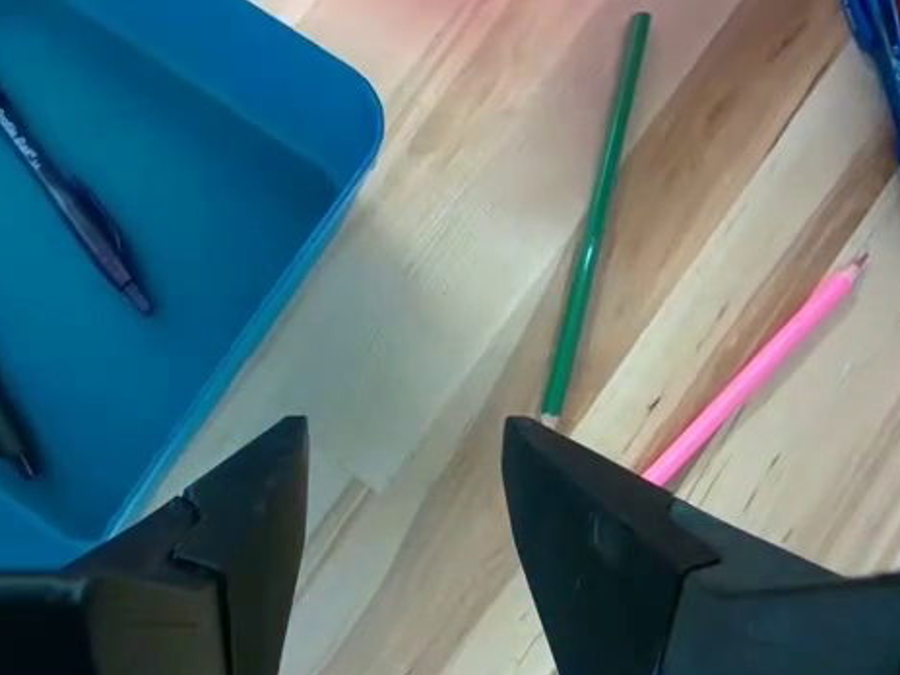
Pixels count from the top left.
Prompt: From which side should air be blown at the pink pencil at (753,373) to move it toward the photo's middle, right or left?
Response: right

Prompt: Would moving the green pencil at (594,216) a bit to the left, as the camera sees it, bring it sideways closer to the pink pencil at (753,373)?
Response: no

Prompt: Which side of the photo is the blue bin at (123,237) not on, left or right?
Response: right

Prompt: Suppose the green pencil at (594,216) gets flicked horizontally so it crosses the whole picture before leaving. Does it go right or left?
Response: left

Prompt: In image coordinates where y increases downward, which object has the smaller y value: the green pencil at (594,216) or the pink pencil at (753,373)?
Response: the green pencil

